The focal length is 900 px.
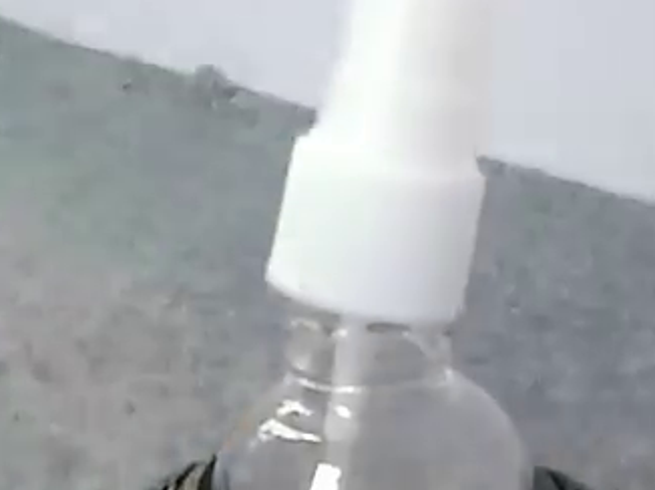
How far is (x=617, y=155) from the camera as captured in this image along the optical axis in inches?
16.75

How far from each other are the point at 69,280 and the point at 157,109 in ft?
0.460

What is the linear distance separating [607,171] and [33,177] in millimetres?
274

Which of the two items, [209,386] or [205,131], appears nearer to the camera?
[209,386]

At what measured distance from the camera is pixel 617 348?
339 mm

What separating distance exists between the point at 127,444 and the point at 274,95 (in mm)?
250

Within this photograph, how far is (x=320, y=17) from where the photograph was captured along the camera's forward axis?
0.478 m

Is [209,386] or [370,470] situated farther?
[209,386]

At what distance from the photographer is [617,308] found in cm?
35.6

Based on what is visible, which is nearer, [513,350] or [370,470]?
[370,470]

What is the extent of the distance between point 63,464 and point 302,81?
10.29 inches

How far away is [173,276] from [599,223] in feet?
0.618

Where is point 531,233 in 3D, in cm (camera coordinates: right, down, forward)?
(9.1, -0.5, 39.7)

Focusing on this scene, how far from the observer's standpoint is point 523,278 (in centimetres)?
37.3

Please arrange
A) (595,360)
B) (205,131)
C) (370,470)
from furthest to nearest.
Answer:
(205,131), (595,360), (370,470)

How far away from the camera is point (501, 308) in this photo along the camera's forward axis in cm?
36.0

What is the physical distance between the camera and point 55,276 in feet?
1.278

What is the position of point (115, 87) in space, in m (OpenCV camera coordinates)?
(-0.115, -0.085, 0.517)

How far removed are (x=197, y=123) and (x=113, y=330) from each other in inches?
6.17

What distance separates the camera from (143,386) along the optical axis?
1.109 ft

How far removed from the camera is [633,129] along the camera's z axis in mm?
416

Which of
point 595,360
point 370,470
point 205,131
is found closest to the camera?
point 370,470

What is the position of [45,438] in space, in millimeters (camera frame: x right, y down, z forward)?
(-97, 67, 321)
